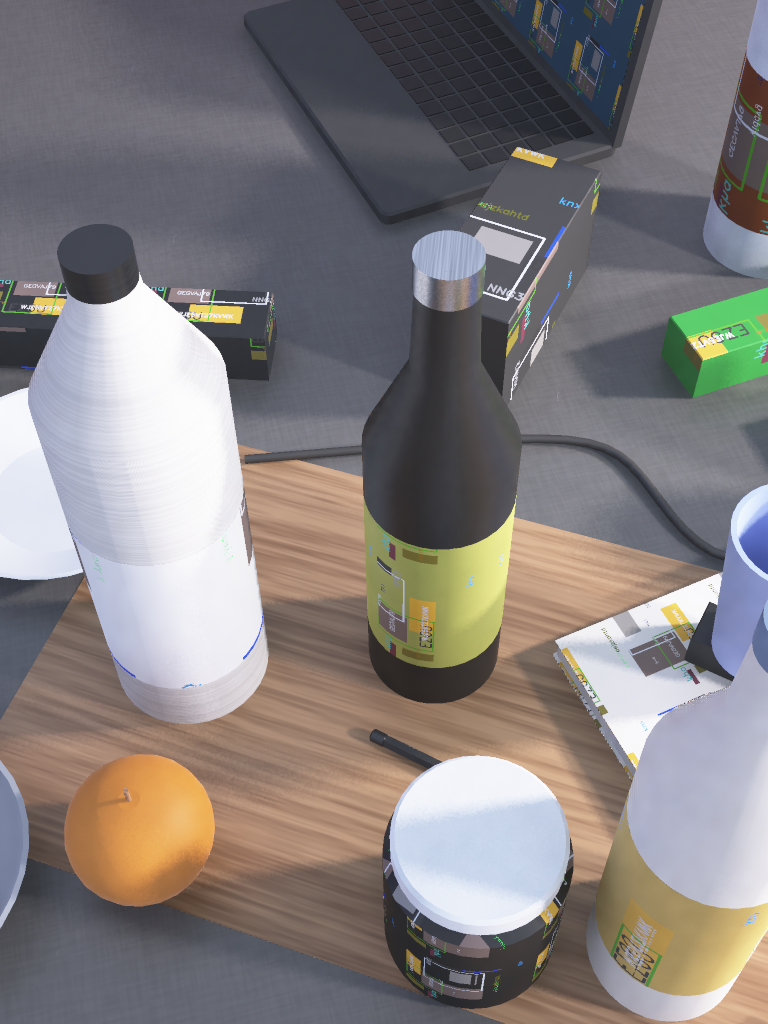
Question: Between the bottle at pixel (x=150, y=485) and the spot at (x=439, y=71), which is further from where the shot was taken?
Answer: The spot at (x=439, y=71)

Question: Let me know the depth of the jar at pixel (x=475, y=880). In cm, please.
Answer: About 56.6 cm

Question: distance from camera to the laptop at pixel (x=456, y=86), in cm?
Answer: About 108.1 cm

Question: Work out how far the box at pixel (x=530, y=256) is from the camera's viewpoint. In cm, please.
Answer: About 84.2 cm

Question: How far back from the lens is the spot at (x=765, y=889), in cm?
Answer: About 50.4 cm

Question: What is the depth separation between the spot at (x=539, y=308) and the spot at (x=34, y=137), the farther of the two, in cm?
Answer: About 19.9 cm

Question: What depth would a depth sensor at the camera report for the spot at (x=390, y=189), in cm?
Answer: About 100.3 cm

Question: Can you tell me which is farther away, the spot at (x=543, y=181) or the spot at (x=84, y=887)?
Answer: The spot at (x=543, y=181)

